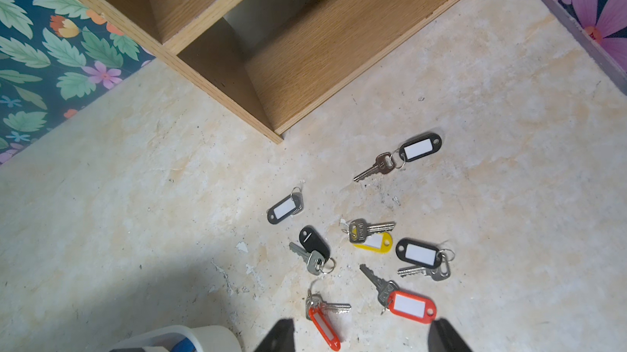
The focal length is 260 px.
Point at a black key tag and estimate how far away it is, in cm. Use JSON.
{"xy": [423, 146], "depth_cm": 29.5}
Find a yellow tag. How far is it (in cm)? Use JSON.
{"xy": [379, 242], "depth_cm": 28.7}
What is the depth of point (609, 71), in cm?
26.5
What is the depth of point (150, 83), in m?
0.49
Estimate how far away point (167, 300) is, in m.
0.35
